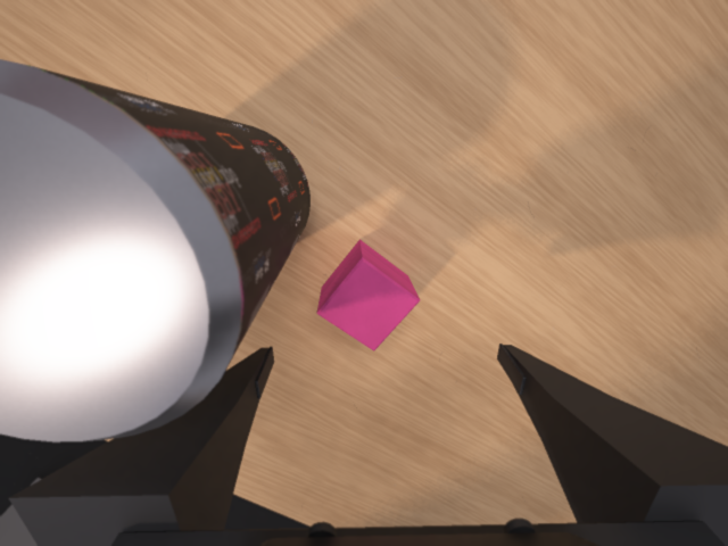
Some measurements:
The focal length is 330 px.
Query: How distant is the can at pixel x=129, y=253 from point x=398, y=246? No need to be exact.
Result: 6 inches
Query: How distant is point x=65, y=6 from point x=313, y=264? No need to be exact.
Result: 6 inches
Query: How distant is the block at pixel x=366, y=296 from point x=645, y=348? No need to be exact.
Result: 8 inches
